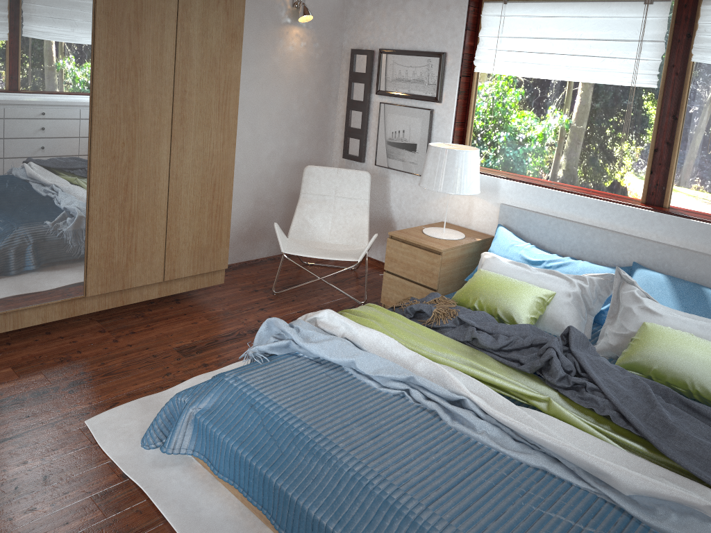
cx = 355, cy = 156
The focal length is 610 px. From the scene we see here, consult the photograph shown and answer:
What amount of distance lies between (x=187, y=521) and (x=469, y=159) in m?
2.49

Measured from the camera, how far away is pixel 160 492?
211 cm

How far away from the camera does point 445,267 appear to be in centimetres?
370

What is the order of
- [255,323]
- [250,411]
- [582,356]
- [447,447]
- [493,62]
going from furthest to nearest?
[493,62] > [255,323] > [582,356] > [250,411] > [447,447]

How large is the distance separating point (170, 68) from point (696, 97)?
9.51 feet

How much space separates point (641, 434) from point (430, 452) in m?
0.72

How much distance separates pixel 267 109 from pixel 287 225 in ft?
3.23

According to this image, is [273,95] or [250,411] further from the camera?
[273,95]

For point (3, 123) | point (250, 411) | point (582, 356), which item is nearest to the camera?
point (250, 411)

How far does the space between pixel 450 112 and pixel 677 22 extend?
4.97 ft

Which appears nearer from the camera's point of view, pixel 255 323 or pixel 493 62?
pixel 255 323

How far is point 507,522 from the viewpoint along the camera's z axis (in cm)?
173

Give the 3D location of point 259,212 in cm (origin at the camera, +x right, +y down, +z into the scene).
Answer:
(-74, 43, 468)

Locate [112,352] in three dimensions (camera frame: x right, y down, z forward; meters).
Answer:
(-1.24, 1.00, 3.08)

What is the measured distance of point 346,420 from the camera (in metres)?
2.15

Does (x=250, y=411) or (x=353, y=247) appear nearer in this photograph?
(x=250, y=411)

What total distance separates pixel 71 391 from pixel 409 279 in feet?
6.54

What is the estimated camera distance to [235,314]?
12.1ft

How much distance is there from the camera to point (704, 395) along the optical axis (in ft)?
8.10

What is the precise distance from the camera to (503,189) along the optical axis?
4048 millimetres

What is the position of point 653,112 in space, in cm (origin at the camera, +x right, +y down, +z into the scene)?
(172, -26, 351)

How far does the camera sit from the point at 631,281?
307cm

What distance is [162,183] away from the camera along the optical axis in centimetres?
338
